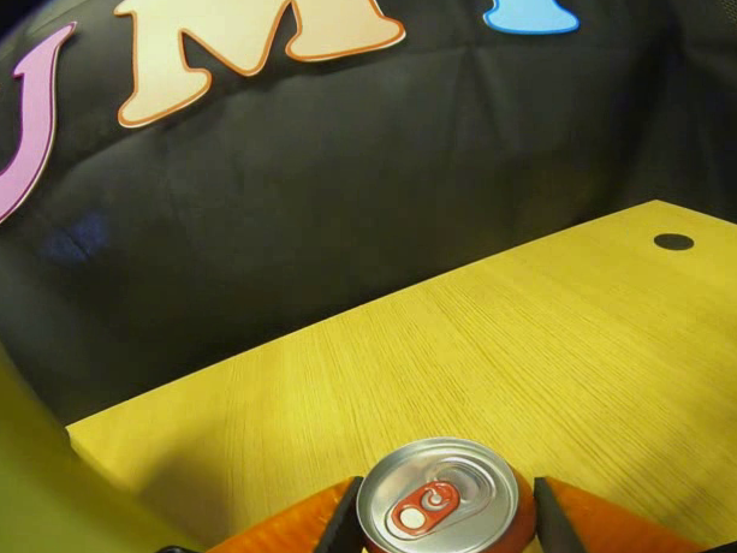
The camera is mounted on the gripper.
Distance of the surface at x=391, y=138 from camera < 200 millimeters? Yes or no?
no
What is the depth value of the surface at x=434, y=339 in millimeters?
350 millimeters
Which of the two, the surface at x=290, y=96 or the surface at x=515, y=326, is further from the camera?
the surface at x=290, y=96
Under 720 millimeters from the camera, the surface at x=552, y=65? Yes or no?
yes
Compute the depth of the surface at x=320, y=233 in camera coordinates. I need it in millimeters.
467 millimeters
Find the depth of the surface at x=195, y=286. I need it in millimeters.
452 millimeters
